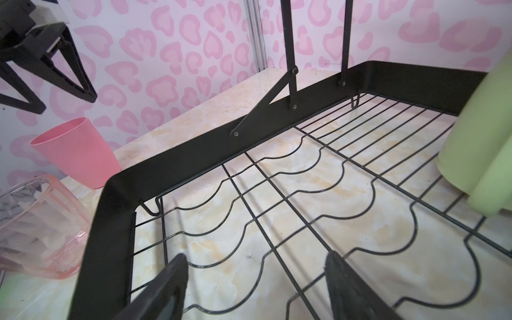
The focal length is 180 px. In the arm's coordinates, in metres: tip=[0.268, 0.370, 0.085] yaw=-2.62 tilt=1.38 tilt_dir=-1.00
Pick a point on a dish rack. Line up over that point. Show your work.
Dish rack: at (320, 168)
Spot straight below the gripper: (274, 309)
Error right in the image ≈ 0.075 m
Error up in the image ≈ 0.137 m
Image right, in the arm's axes = (cos(yaw), sin(yaw)) = (cos(-2.62), sin(-2.62)) = (-0.867, -0.498)
Image up, in the arm's axes = (-sin(yaw), cos(yaw)) = (0.498, -0.867)
Move = error right * image right + error up * image up = 0.075 * (-0.867, -0.498) + 0.137 * (0.498, -0.867) = (0.003, -0.156) m
Goal = tip + move = (0.268, 0.370) + (0.003, -0.156) = (0.271, 0.214) m
Length of the move = sqrt(0.003^2 + (-0.156)^2) = 0.156 m
Already lined up (within 0.02 m)? 0.156 >= 0.02, so no
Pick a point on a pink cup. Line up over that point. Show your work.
Pink cup: at (72, 144)
Spot straight below the gripper: (274, 309)
Error right in the image ≈ -0.283 m
Error up in the image ≈ 0.190 m
Image right, in the arm's axes = (cos(yaw), sin(yaw)) = (cos(-2.62), sin(-2.62)) = (-0.867, -0.498)
Image up, in the arm's axes = (-sin(yaw), cos(yaw)) = (0.498, -0.867)
Move = error right * image right + error up * image up = -0.283 * (-0.867, -0.498) + 0.190 * (0.498, -0.867) = (0.340, -0.024) m
Goal = tip + move = (0.268, 0.370) + (0.340, -0.024) = (0.608, 0.346) m
Length of the move = sqrt(0.340^2 + (-0.024)^2) = 0.341 m
Already lined up (within 0.02 m)? 0.341 >= 0.02, so no
